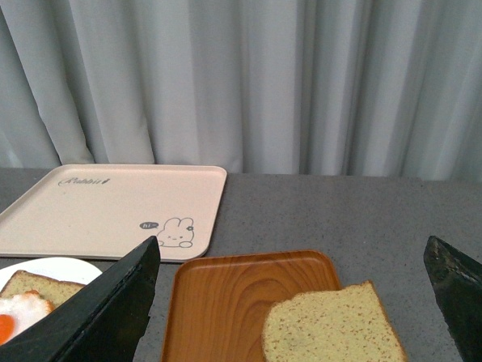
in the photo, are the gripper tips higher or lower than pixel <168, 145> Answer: lower
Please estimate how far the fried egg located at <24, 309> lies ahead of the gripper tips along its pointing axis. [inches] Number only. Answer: 6.3
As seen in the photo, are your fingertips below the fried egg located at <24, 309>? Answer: no
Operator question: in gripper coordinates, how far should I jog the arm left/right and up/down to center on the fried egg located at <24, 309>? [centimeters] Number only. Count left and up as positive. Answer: [27.5, -24.8]
